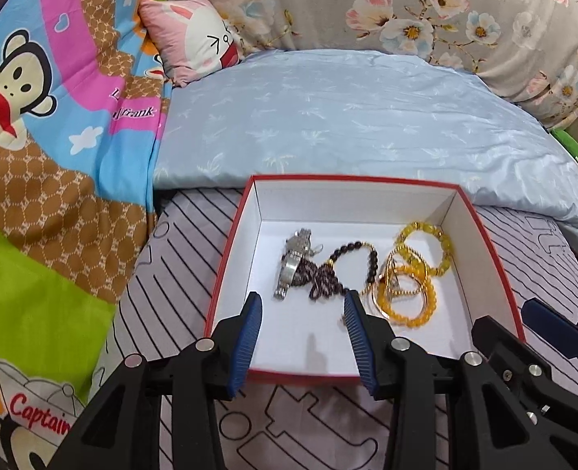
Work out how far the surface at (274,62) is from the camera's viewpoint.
700mm
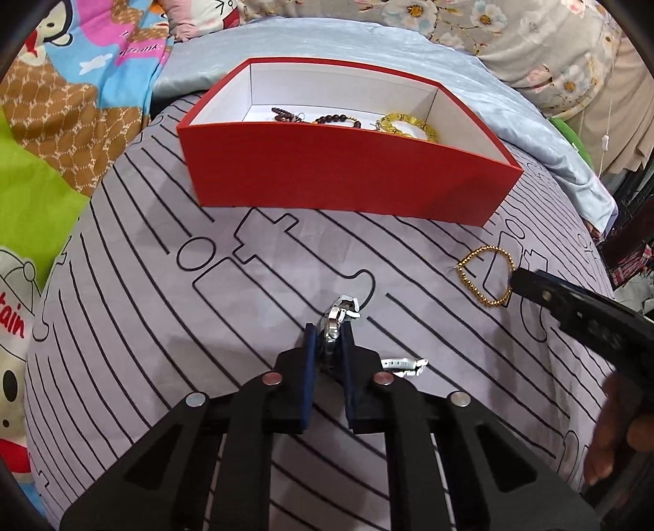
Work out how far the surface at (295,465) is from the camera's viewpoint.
92mm
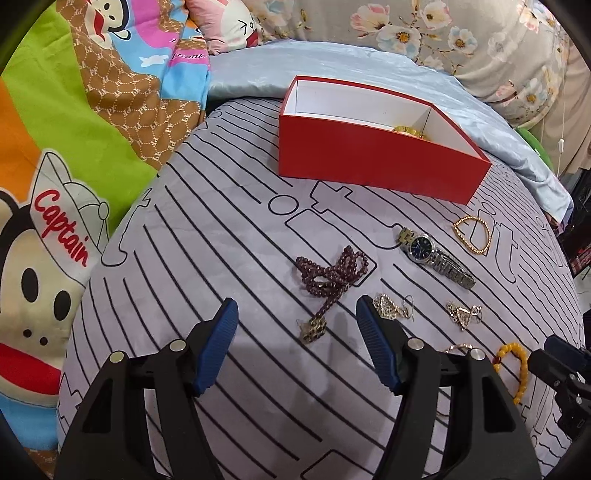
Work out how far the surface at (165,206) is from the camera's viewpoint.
183mm
